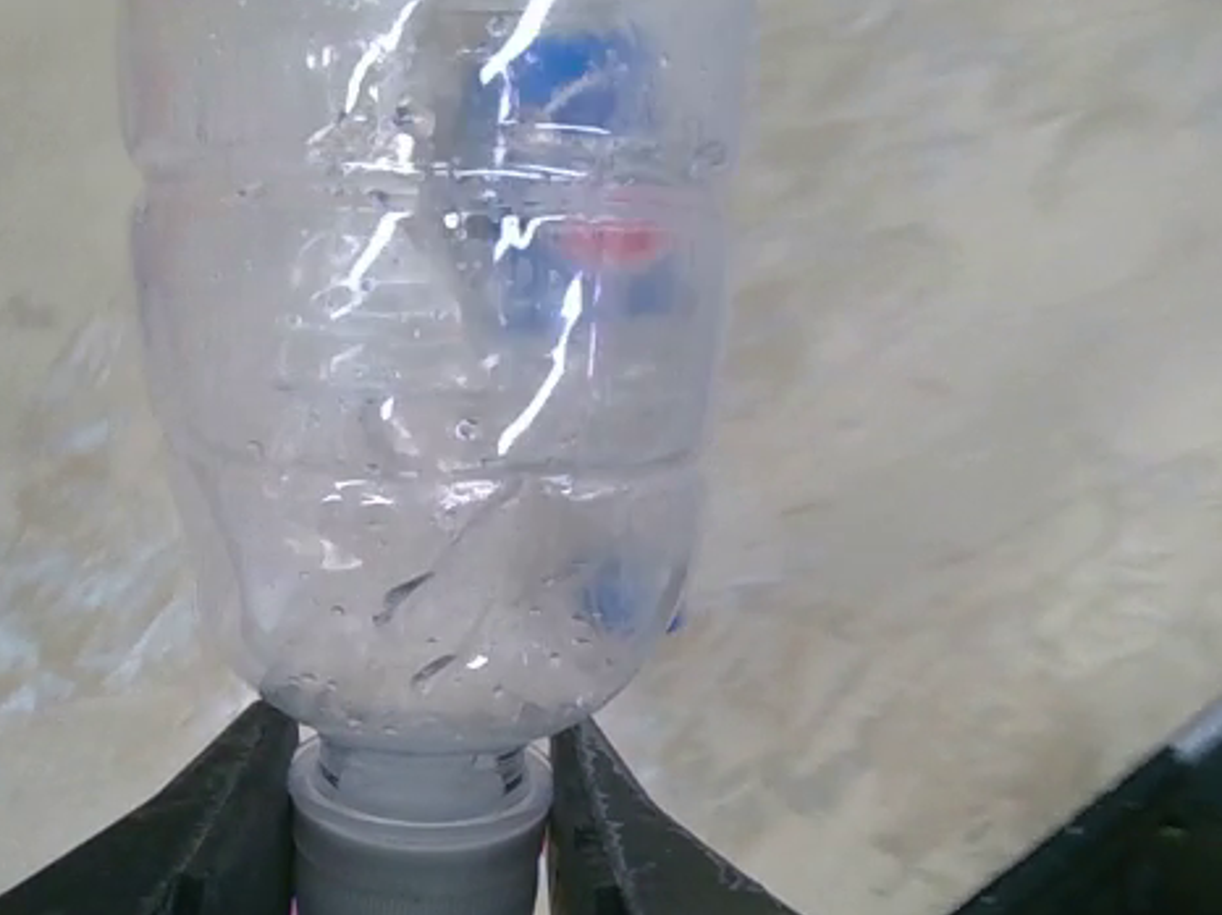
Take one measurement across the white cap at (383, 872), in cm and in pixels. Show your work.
Actual size ≈ 2.5 cm
Edges: (296, 869), (535, 878)
Size in the image = √((535 − 296)² + (878 − 869)²) = 239 px
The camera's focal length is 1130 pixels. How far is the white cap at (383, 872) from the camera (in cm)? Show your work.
Distance = focal length × actual size / size in the image = 1130 × 2.5 / 239 = 11.8 cm
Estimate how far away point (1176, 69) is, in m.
0.438
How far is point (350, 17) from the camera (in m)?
0.095
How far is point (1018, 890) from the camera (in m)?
0.442
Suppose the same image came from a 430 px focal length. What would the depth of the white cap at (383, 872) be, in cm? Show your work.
Distance = focal length × actual size / size in the image = 430 × 2.5 / 239 = 4.5 cm
